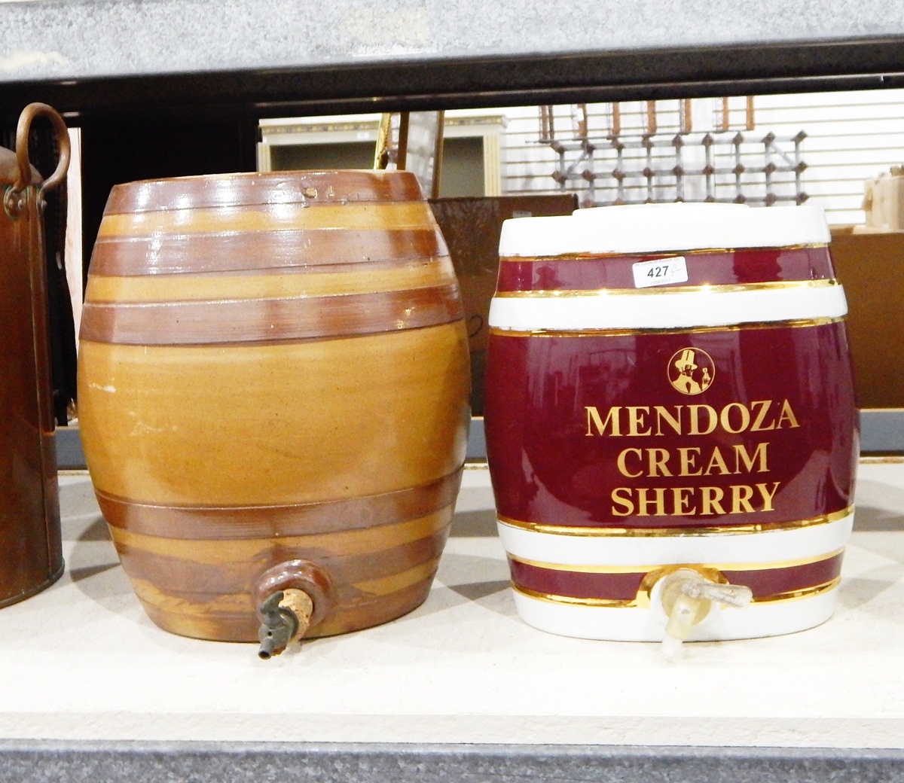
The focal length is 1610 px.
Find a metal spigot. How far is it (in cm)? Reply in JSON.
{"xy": [283, 620], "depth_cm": 106.9}
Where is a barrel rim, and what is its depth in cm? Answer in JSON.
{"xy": [261, 190], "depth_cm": 108.4}
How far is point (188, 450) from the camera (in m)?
1.091
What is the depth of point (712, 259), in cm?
106.3
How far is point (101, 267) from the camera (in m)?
1.132
